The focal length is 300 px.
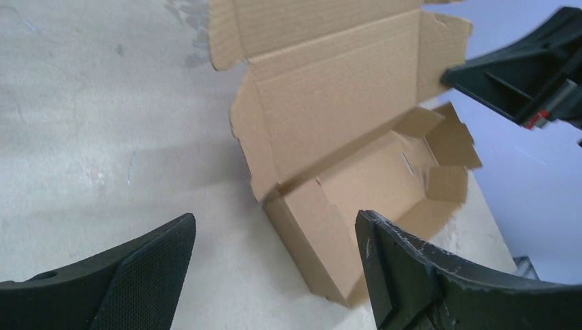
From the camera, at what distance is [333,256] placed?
22.4cm

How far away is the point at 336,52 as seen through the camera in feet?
0.691

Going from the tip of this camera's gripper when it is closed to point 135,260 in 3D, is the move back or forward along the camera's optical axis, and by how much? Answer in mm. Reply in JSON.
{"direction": "back", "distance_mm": 61}

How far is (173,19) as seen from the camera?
283 mm

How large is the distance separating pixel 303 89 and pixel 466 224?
0.447 m

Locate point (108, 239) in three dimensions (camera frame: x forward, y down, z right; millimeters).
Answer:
(184, 45, -117)

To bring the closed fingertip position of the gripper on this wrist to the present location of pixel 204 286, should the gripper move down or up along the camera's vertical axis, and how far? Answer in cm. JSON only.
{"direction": "down", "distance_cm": 6.0}

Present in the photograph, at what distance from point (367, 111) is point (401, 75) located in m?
0.051

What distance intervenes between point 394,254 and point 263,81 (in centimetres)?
12.8

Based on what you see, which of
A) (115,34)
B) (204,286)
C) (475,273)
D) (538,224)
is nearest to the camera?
(475,273)

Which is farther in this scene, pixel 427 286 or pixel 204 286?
pixel 204 286

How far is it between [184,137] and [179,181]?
0.039m

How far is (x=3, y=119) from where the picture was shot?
0.174 m

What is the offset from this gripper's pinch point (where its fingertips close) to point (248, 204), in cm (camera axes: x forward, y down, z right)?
(10.7, 0.8, -3.3)

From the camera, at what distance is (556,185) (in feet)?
1.842

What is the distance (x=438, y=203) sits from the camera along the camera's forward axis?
1.066ft

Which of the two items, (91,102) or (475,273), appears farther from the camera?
(91,102)

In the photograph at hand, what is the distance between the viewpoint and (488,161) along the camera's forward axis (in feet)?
2.102

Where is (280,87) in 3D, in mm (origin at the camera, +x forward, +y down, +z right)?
(192, -52, -10)

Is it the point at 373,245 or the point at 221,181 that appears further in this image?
the point at 221,181

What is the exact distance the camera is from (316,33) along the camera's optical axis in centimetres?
19.3

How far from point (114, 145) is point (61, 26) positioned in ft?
0.327

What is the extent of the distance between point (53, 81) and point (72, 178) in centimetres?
7.1

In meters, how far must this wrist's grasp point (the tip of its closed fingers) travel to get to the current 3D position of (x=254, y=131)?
0.056

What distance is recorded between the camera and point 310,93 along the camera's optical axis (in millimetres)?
210

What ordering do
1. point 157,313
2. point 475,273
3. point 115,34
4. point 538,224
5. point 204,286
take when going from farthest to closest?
point 538,224, point 115,34, point 204,286, point 157,313, point 475,273

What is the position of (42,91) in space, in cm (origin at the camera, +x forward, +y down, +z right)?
(19.2, -5.0, -16.7)
